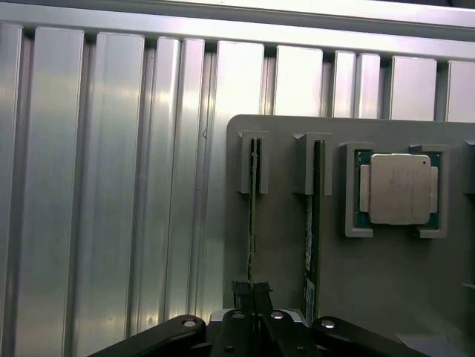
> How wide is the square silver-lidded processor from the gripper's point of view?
3.8 centimetres
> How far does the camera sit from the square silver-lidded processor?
17.6 centimetres
